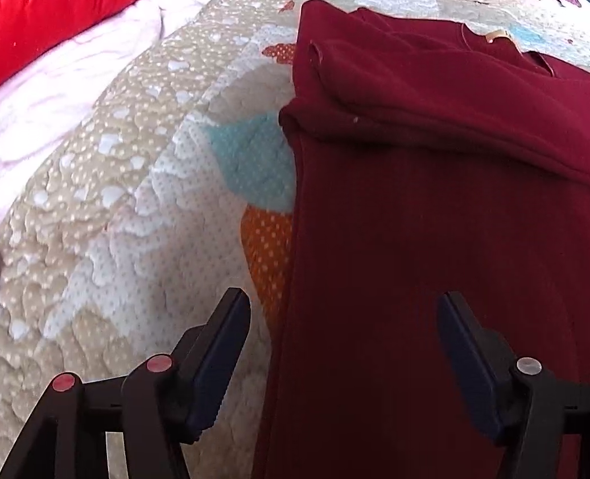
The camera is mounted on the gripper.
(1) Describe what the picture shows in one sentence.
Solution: A black two-fingered gripper is held over a dark red piece of clothing, partly folded over at the top, lying on a pale patterned cover with orange and blue patches.
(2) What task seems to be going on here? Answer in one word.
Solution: folding
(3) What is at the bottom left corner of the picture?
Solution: a black gripper finger
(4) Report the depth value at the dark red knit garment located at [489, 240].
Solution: 15.7 centimeters.
